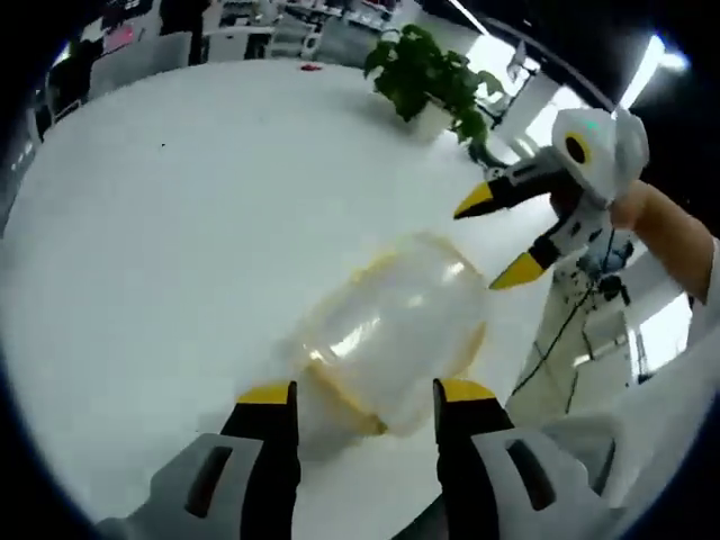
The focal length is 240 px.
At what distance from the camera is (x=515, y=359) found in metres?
0.301

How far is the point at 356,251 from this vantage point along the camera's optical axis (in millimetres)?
278

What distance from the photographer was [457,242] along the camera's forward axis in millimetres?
375

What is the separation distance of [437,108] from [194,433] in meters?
0.676

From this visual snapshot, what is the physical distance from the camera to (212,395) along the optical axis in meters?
0.143

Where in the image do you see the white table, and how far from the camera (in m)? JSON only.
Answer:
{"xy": [169, 225], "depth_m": 0.193}

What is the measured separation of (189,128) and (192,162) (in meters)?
0.118

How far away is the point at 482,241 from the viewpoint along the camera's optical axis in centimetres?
41.5

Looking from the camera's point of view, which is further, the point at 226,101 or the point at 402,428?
the point at 226,101

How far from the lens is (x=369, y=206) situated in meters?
0.329

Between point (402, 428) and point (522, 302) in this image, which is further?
point (522, 302)

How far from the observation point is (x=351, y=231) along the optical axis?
29.1 cm

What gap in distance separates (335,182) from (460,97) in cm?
40.5

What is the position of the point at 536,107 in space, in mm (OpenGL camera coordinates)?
(3547, 3402, -3112)

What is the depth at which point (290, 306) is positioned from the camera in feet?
0.701

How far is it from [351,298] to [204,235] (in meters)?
0.172

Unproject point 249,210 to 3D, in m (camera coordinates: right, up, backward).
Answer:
(-0.135, 0.069, -0.246)

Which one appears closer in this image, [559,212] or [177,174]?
[559,212]
